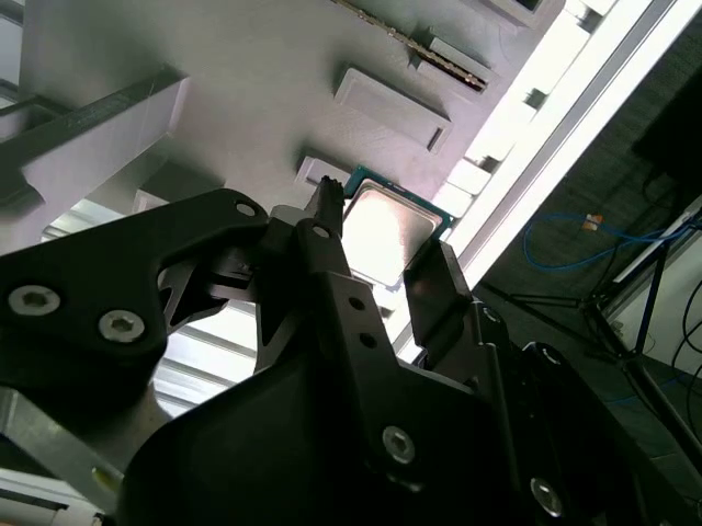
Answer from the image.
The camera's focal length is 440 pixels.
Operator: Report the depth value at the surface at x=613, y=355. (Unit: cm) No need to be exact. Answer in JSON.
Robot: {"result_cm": 104}
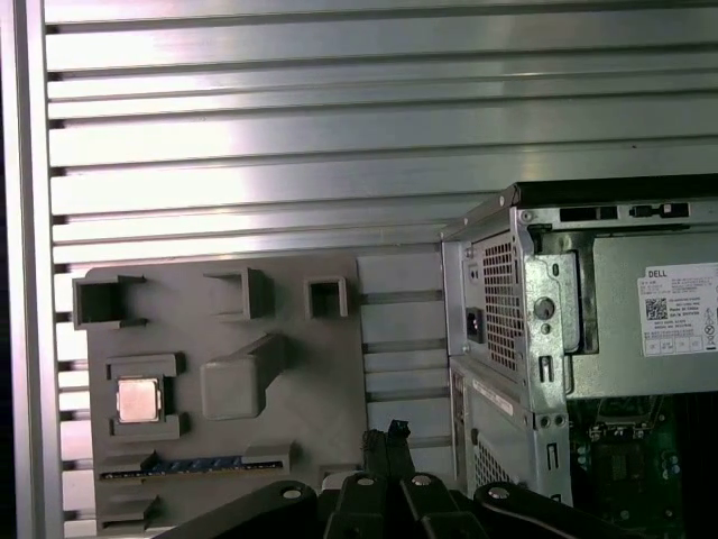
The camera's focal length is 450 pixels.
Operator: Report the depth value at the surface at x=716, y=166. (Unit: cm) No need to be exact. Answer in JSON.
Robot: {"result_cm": 38}
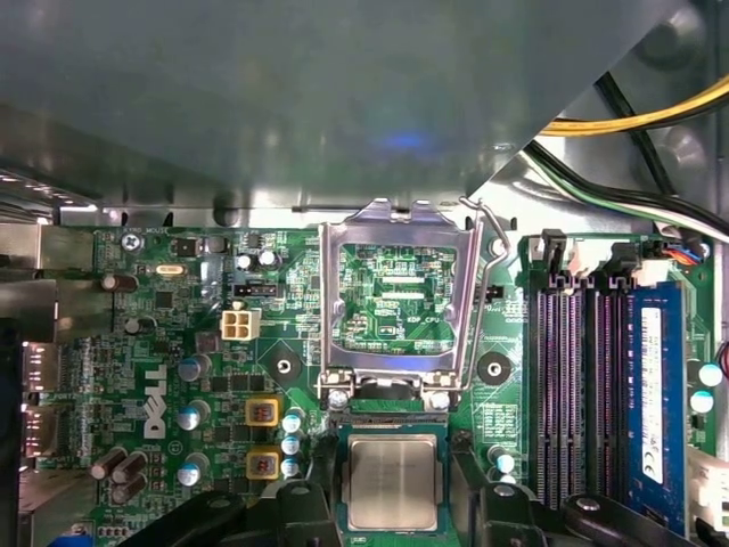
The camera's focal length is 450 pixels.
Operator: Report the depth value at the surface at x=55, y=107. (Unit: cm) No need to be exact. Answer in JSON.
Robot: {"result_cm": 8}
